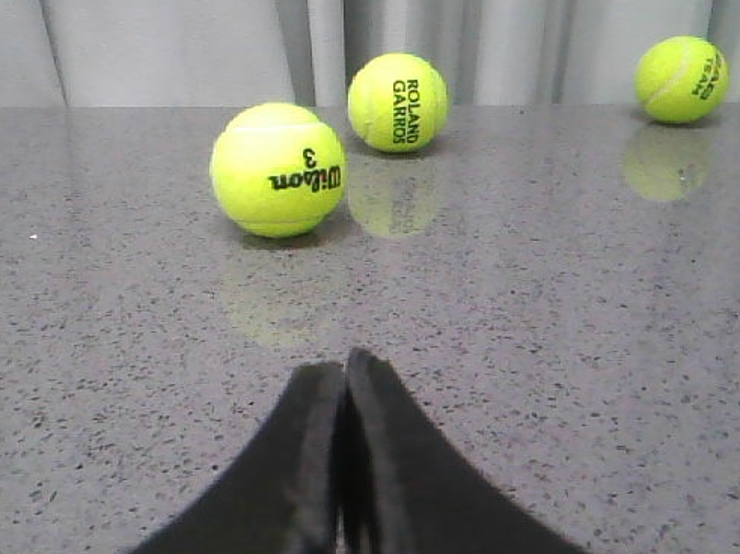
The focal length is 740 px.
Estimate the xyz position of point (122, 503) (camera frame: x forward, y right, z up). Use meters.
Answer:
(0.215, -0.071, -0.065)

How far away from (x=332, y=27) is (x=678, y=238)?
34.6cm

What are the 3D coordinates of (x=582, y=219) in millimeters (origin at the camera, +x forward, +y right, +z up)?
(408, 116, 32)

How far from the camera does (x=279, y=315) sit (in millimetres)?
312

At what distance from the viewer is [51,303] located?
0.319 meters

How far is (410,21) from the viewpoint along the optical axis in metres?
0.608

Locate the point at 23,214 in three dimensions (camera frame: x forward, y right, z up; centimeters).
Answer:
(41.1, -19.6, 3.5)

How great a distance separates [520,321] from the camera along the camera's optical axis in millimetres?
308

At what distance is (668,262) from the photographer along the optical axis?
1.181ft

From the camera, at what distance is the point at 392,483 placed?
3.22 inches

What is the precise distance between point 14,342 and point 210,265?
0.095m

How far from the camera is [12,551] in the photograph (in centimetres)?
19.9

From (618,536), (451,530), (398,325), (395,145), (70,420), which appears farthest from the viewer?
(395,145)

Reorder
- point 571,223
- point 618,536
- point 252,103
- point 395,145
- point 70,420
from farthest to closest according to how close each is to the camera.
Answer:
point 252,103 → point 395,145 → point 571,223 → point 70,420 → point 618,536

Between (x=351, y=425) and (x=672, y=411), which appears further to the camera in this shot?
(x=672, y=411)

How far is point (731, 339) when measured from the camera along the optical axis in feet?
0.976

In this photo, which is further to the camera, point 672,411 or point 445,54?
point 445,54

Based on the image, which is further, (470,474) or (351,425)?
(351,425)

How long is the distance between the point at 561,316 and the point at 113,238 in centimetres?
22.8

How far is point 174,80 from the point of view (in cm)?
62.4

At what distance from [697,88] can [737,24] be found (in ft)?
0.452

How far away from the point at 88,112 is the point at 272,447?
59.4 centimetres

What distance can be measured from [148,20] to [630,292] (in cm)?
45.6
